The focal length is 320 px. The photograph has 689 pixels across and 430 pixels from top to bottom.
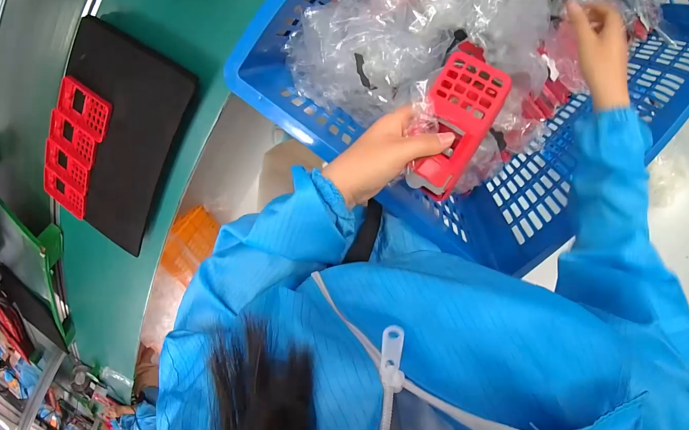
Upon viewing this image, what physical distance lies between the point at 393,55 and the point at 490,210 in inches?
12.90

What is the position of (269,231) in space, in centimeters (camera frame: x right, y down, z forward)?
(-6.5, 1.4, 27.0)

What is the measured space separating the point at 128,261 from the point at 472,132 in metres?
0.644

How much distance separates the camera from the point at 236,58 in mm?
309

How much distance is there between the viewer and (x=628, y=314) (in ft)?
0.480

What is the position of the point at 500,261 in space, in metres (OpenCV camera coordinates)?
(0.236, 0.069, 0.439)

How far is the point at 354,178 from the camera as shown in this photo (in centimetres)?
27.3

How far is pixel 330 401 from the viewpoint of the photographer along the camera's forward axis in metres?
0.136

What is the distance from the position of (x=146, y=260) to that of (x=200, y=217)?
0.788 meters

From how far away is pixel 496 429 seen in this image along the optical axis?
0.306ft

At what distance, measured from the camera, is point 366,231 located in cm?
37.9

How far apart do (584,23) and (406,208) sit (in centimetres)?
31.9

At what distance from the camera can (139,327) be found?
27.60 inches

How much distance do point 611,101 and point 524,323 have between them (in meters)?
0.237

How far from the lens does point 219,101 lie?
1.265 feet

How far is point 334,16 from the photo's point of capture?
1.180 ft

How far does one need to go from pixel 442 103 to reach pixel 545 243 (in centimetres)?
25.8

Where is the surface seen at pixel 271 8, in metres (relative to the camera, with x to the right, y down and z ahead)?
(-0.081, -0.217, 0.277)
